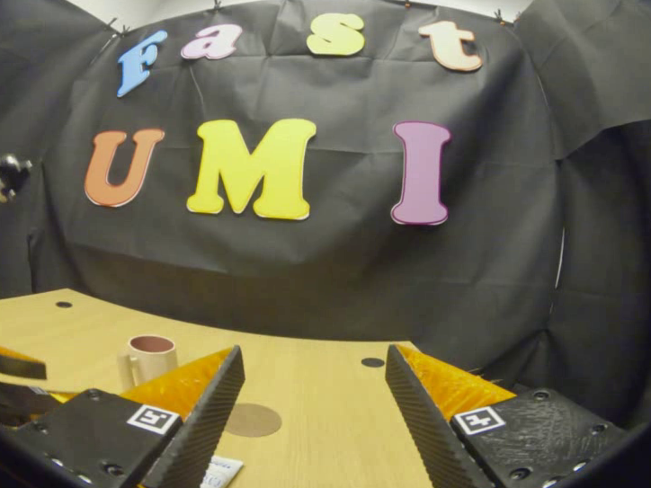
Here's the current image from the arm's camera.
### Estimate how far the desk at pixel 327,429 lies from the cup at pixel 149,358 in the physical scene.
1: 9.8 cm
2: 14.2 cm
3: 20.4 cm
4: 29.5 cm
4: 29.5 cm

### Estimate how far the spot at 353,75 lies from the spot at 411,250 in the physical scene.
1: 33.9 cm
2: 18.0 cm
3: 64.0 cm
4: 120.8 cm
3: 64.0 cm

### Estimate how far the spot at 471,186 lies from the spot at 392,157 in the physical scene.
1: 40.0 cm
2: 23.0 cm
2: 23.0 cm

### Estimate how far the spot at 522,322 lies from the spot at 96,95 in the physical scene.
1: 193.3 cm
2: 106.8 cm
1: 193.3 cm

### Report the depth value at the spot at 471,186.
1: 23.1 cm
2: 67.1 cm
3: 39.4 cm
2: 67.1 cm

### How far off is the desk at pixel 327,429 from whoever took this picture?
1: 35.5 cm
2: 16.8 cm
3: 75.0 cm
1: 35.5 cm

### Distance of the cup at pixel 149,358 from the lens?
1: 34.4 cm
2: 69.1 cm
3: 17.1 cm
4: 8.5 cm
1: 34.4 cm

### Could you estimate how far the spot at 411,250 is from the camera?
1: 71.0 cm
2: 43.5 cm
1: 71.0 cm

